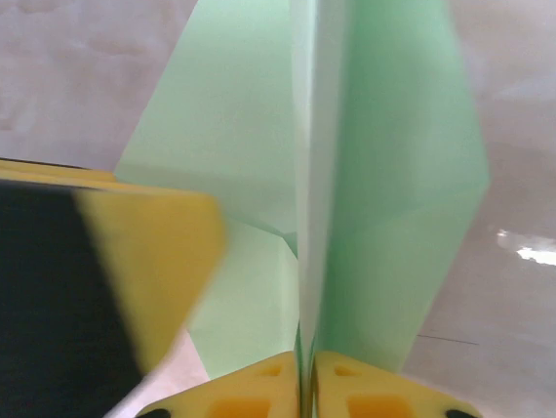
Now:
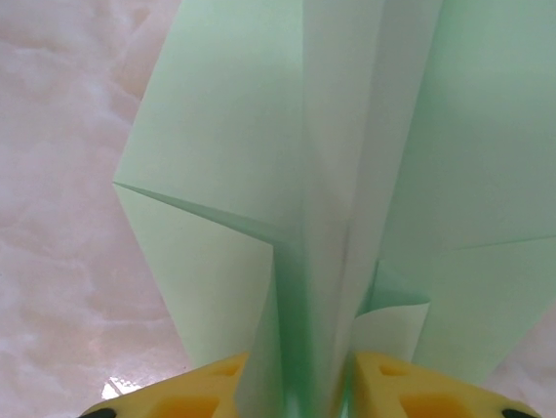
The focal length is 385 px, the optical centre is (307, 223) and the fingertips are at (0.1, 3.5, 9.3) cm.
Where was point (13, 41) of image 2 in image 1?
[106, 50]
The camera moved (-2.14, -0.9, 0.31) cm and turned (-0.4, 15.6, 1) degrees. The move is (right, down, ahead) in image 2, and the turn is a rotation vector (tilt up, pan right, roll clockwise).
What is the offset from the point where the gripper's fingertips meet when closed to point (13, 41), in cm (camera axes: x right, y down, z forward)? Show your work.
Same point in image 1: (106, 50)
Lens distortion: small
Without the rotation = (106, 50) rotated by (0.4, -15.6, -1) degrees = (-59, 14)
Disparity in x = -59 − 13 = -72 px
Pixels from centre = -59 − 307 = -366 px
Depth = (focal length × move right − pixels from centre × move ahead) ÷ disparity = (385 × (-2.14) − (-366) × 0.31) ÷ (-72) = (-823.9 − (-113.46)) ÷ (-72) = -710.44 ÷ (-72) = 9.9 cm
Right of the camera ≈ -7.7 cm
Down from the camera ≈ -4.7 cm
Offset = (right, down, depth) − fingertips = (-7.7, -4.7, 9.9) − (0.1, 3.5, 9.3) = (-7.8, -8.2, 0.6) cm
Between the fingers? no
